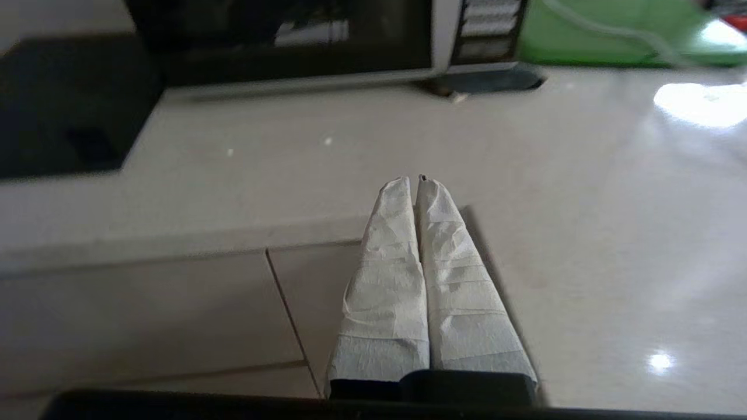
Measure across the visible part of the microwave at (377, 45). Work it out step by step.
True size ≈ 47.3 cm
Edges: (145, 45), (516, 45)
Size in pixels = 516 − 145 = 371 px
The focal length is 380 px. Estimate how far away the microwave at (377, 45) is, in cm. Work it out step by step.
Depth = focal length × true size / size in pixels = 380 × 47.3 / 371 = 48.4 cm
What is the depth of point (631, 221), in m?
0.374
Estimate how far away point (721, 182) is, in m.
0.411
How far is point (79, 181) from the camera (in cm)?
41.5
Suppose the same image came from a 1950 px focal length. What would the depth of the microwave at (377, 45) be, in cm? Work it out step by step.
Depth = focal length × true size / size in pixels = 1950 × 47.3 / 371 = 248.6 cm
